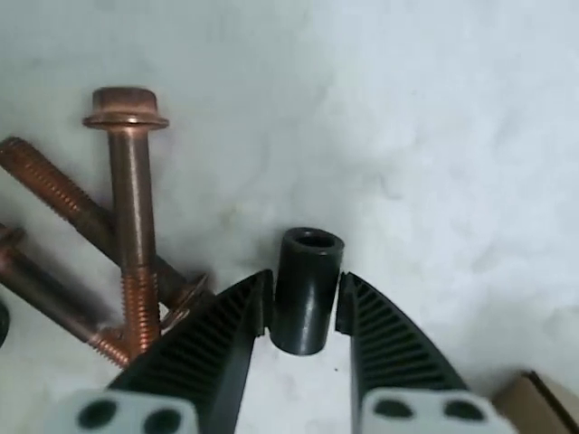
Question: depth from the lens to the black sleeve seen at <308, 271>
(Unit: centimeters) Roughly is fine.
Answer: 12

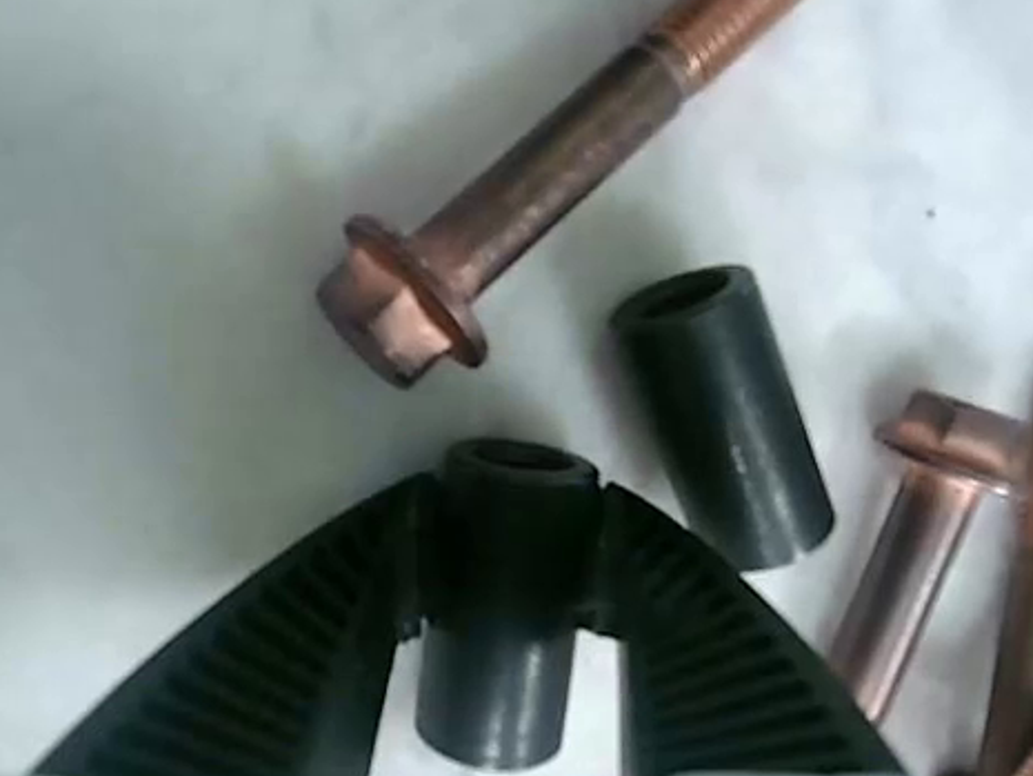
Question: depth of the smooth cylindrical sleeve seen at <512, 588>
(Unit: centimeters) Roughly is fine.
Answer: 12

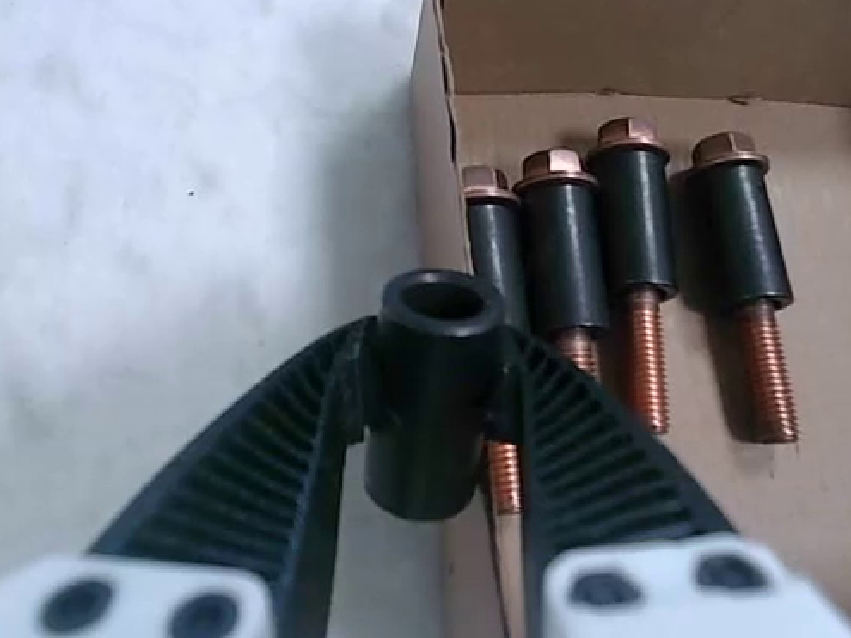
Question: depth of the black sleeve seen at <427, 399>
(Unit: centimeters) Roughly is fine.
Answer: 12

